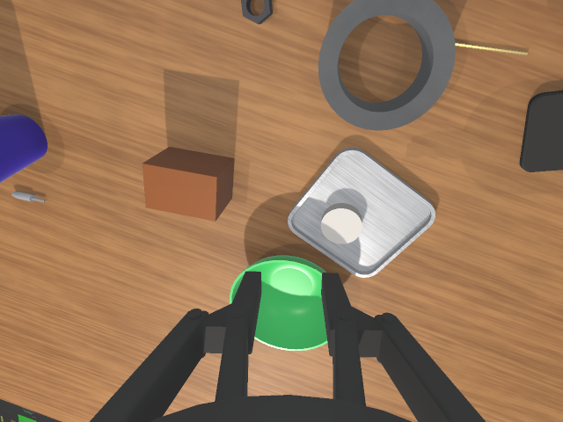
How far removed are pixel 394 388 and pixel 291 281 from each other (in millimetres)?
243

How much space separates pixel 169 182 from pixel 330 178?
0.172 meters

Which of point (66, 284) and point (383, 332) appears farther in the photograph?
point (66, 284)

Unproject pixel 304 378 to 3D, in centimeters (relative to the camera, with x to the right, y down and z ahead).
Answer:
(3.7, 26.5, 54.3)

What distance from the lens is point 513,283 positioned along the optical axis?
0.404m

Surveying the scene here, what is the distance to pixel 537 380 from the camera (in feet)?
1.521

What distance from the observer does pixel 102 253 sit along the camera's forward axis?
49.7 cm

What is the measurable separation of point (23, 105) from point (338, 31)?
380 mm

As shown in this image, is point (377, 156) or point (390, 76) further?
point (377, 156)

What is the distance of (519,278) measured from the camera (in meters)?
0.400

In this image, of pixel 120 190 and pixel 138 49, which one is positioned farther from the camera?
pixel 120 190

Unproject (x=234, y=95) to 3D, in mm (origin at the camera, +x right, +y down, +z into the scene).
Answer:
(-50, -122, 362)

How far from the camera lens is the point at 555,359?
1.453 ft

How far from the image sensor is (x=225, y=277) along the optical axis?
477mm

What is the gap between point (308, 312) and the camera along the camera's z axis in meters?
0.466

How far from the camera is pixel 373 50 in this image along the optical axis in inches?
12.62

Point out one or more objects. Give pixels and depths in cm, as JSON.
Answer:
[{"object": "plug", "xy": [26, 196], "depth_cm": 46.2}, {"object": "block", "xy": [188, 183], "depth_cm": 35.0}, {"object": "bowl", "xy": [288, 303], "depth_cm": 47.2}, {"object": "tray", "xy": [376, 206], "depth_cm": 38.7}, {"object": "cap", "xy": [341, 223], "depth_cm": 38.9}, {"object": "nut", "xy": [259, 18], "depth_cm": 31.3}]

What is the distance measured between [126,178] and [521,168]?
1.461 ft
